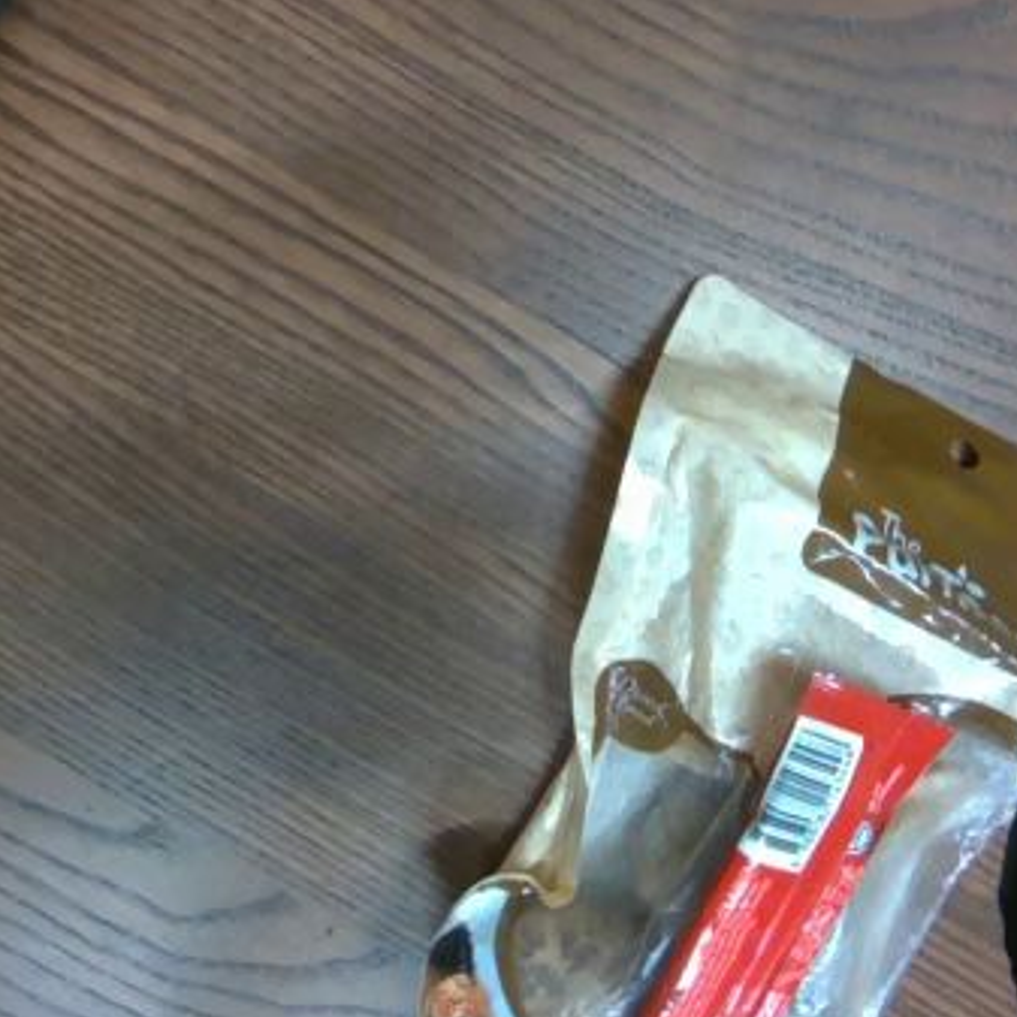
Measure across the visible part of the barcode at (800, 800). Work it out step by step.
True size ≈ 3.2 cm
Edges: (771, 865), (834, 728)
Size in the image = √((834 - 771)² + (865 - 728)²) = 151 px
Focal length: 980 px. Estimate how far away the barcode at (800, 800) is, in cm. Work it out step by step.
Distance from the camera = focal length · true size / size in the image = 980 · 3.2 / 151 = 20.8 cm
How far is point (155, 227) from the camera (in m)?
0.243
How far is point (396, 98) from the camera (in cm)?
23.9
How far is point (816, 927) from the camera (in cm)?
21.1
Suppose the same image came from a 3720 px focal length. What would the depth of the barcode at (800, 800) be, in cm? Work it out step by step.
Distance from the camera = focal length · true size / size in the image = 3720 · 3.2 / 151 = 78.8 cm
